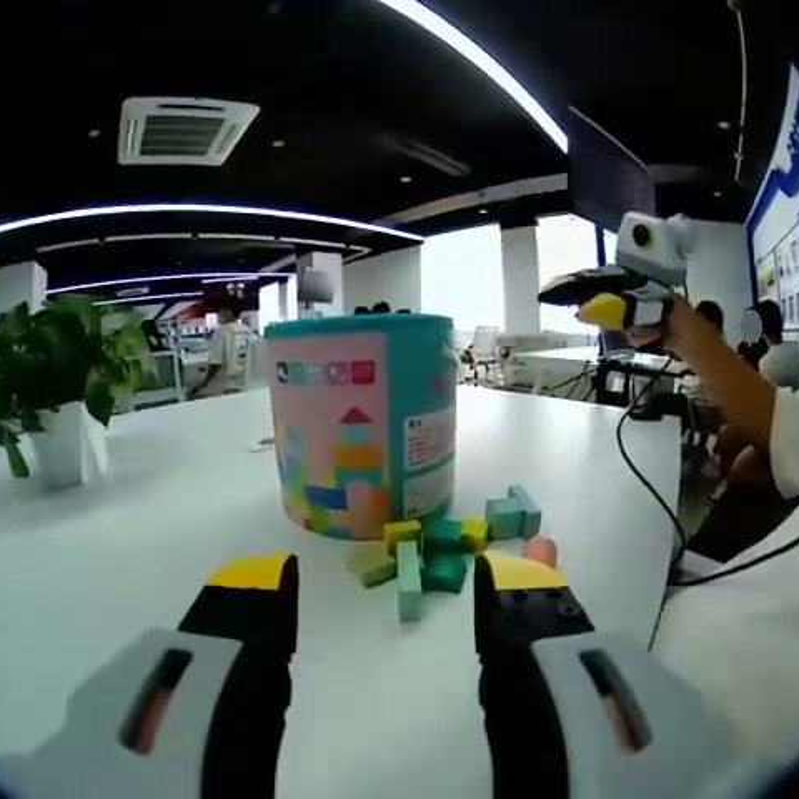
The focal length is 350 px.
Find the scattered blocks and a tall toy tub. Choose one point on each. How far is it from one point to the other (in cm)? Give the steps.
Scattered blocks: pixel (446, 550), depth ≈ 26.3 cm
Tall toy tub: pixel (363, 425), depth ≈ 29.1 cm
Difference in the image plane ≈ 12.1 cm
Depth difference = 29.1 - 26.3 = 2.8 cm
Straight-line distance = √(difference in the image plane² + depth difference²) = √(12.1² + 2.8²) = 12.4 cm
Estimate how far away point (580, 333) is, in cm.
420.7
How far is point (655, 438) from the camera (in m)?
0.522
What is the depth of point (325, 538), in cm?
32.0
